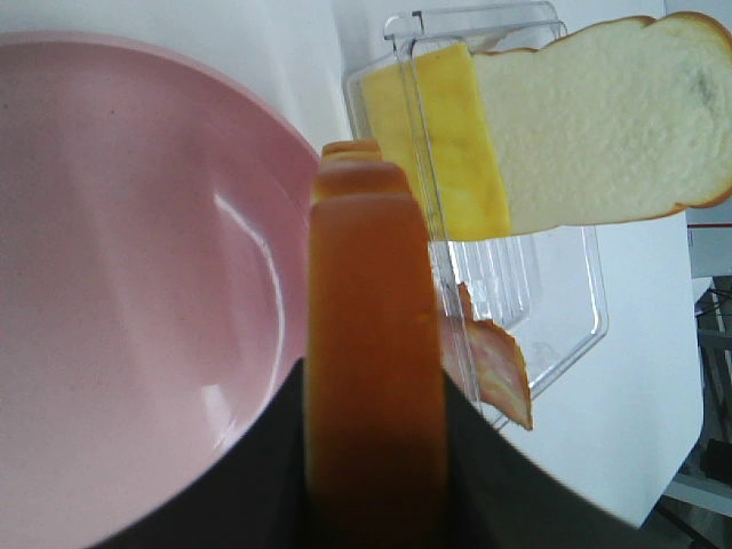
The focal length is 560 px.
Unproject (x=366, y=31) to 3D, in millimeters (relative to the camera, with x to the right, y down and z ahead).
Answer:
(1, -109, 285)

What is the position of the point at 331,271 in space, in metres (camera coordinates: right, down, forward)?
(-0.004, 0.003, 0.077)

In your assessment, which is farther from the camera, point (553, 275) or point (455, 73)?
point (553, 275)

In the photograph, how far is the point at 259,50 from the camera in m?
0.24

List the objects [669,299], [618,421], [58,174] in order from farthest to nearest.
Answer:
1. [669,299]
2. [618,421]
3. [58,174]

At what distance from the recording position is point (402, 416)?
73mm

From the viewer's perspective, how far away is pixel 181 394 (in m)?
0.22

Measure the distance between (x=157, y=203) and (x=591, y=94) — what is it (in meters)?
0.22

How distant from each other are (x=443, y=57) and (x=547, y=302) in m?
0.23

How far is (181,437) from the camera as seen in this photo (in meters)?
0.21

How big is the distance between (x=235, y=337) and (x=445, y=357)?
0.11 meters

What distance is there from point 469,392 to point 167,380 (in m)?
0.14

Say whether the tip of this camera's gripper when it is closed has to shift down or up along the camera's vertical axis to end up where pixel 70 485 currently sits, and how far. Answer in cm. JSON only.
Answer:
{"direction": "down", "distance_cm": 4.7}

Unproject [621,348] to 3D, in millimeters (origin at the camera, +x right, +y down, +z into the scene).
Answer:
(218, 83, 480)

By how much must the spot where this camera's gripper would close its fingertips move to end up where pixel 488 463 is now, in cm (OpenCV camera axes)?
(1.7, -0.2, -4.3)

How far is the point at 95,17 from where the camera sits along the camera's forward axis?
20.1 centimetres

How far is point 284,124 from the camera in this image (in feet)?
0.70

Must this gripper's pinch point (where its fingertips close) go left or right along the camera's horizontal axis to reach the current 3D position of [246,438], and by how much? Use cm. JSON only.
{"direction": "left", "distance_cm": 1.8}

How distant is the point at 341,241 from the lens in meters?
0.08

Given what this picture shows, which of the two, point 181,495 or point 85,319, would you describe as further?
point 85,319

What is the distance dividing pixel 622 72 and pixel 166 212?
0.23 m

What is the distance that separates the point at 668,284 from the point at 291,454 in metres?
0.55

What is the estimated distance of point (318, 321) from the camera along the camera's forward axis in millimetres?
75

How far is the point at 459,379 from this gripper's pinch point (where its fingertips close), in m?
0.16

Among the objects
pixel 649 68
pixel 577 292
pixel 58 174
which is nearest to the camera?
pixel 58 174

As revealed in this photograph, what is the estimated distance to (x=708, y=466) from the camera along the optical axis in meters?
2.23

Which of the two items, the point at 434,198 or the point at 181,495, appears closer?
the point at 181,495
